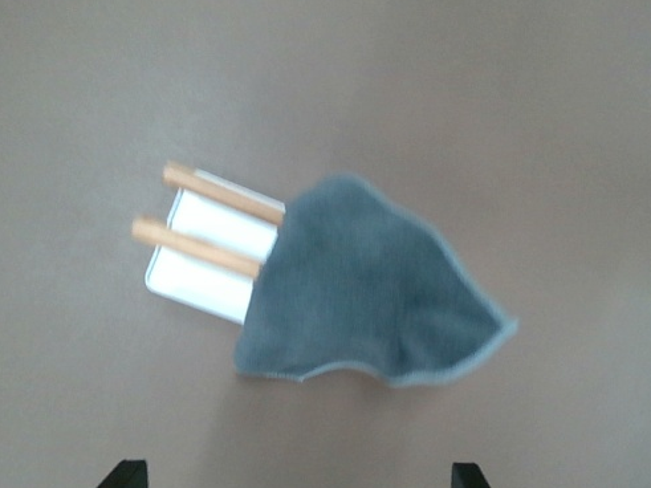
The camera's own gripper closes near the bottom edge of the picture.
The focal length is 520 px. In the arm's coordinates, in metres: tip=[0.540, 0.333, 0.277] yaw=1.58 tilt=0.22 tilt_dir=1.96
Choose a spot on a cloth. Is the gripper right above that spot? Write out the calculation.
Cloth: pixel (362, 291)
Where the gripper would land: (259, 353)
Gap right in the image ~ 0.083 m
Gap up in the image ~ 0.049 m
Image right, in the arm's axes = (cos(yaw), sin(yaw)) = (cos(1.58), sin(1.58)) = (-0.009, 1.000)
Image up, in the arm's axes = (-sin(yaw), cos(yaw)) = (-1.000, -0.009)
Move = gap right * image right + gap up * image up = 0.083 * (-0.009, 1.000) + 0.049 * (-1.000, -0.009) = (-0.050, 0.083) m
Goal = tip + move = (0.540, 0.333) + (-0.050, 0.083) = (0.490, 0.416) m
Length of the move = sqrt((-0.050)**2 + 0.083**2) = 0.097 m
Lined up (within 0.02 m)? 0.097 >= 0.02, so no
